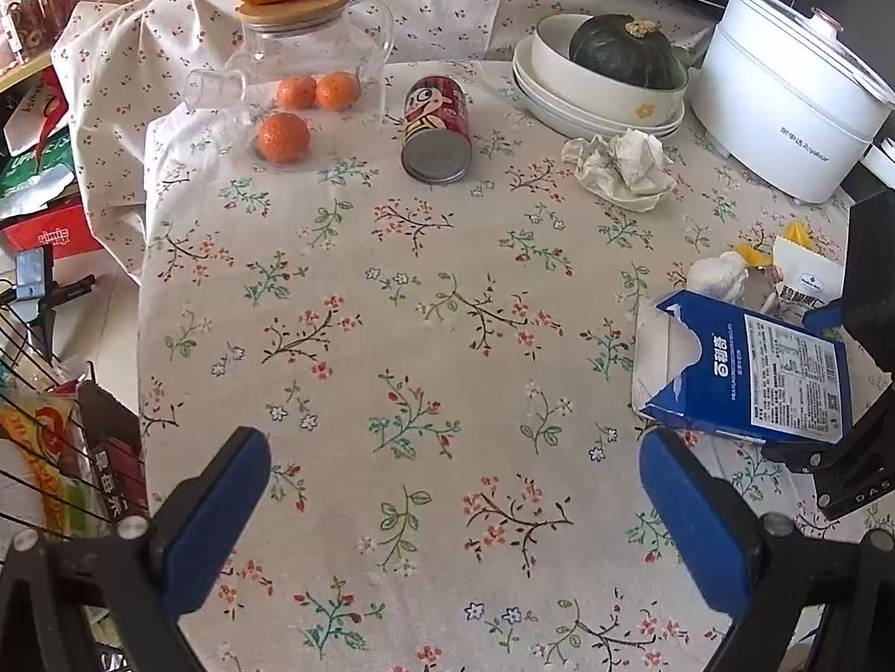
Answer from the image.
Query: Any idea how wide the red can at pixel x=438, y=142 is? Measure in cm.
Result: Looks like 4.5 centimetres.
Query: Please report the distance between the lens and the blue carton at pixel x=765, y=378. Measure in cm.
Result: It's about 22.1 centimetres away.
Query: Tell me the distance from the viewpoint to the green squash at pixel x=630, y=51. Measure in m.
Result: Around 0.297 metres.
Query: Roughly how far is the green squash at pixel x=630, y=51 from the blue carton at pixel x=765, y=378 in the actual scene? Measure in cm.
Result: 26.8 centimetres or so.
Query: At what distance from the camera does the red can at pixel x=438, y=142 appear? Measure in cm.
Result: Close to 29.1 centimetres.
